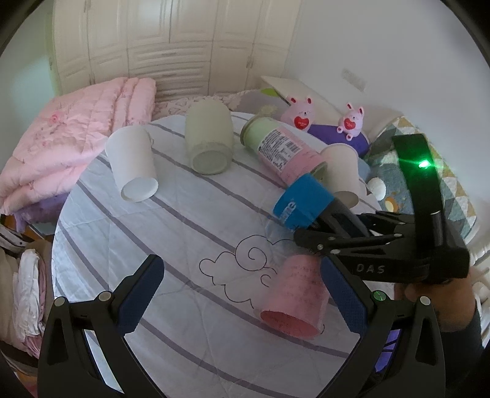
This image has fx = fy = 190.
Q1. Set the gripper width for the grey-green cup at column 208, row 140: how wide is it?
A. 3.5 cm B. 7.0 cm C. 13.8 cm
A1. B. 7.0 cm

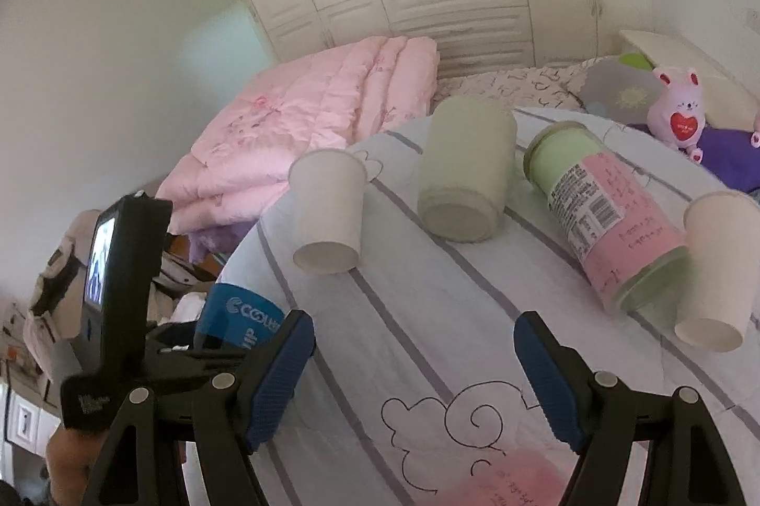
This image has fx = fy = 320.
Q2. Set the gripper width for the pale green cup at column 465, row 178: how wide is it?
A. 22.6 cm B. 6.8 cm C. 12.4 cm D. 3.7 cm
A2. B. 6.8 cm

